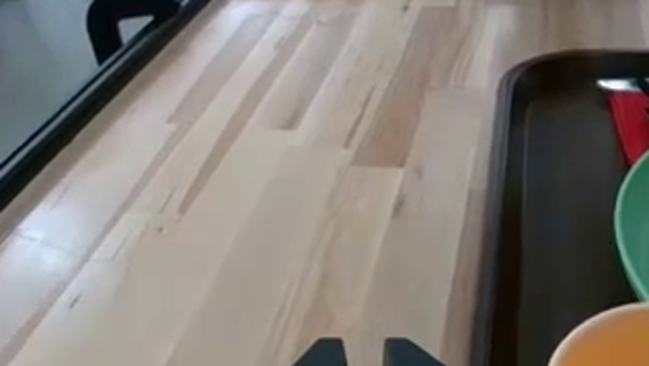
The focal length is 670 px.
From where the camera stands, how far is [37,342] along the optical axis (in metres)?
0.359

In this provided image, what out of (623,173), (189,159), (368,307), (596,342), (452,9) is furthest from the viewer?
(452,9)

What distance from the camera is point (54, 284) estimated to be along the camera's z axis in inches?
15.77

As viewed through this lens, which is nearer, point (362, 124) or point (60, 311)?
point (60, 311)

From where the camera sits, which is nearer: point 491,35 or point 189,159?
point 189,159

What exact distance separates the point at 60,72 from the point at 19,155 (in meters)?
2.574

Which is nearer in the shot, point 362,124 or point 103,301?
point 103,301

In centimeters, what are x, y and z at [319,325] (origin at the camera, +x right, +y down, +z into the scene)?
(-0.3, 7.6, 34.7)

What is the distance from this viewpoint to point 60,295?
0.391 m

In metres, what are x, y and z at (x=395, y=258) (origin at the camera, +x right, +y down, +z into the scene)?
(0.041, 0.044, 0.387)

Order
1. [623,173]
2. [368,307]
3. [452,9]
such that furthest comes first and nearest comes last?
[452,9], [623,173], [368,307]

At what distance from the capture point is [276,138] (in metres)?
0.517

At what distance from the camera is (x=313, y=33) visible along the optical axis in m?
0.677

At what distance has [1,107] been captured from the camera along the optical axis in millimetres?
2683

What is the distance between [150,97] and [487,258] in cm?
36.0

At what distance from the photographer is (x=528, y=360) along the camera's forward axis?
31.1 cm

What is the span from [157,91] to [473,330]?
1.301 feet

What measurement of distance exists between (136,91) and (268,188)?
0.221 metres

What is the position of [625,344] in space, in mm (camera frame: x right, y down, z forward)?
(97, 52, 212)

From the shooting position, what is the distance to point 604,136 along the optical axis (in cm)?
46.4

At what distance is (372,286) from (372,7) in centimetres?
42.1

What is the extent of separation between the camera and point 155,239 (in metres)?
0.426

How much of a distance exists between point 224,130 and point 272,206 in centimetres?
11.8
